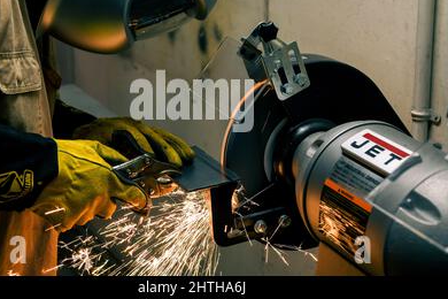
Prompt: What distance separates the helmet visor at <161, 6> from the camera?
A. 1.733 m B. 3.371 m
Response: A

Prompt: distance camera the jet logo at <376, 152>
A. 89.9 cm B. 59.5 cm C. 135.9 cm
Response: C

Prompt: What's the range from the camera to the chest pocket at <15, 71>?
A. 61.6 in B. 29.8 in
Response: A

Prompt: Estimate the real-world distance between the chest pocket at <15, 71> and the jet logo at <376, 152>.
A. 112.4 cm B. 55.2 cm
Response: B

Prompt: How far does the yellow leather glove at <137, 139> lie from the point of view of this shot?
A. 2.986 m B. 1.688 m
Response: B

